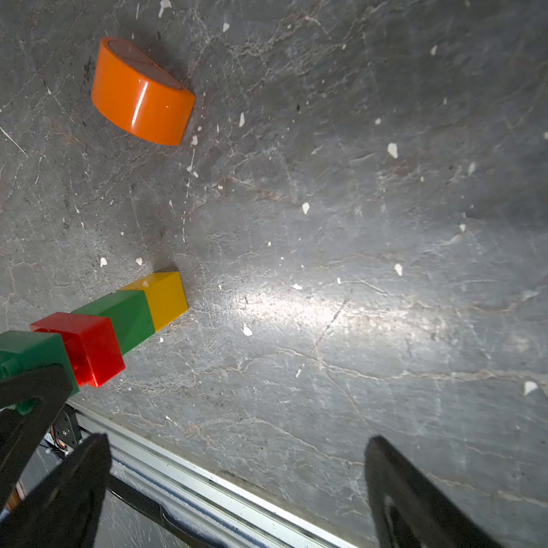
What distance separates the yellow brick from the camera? ~23.3 cm.
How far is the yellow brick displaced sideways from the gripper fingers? Left by 6.2 cm.
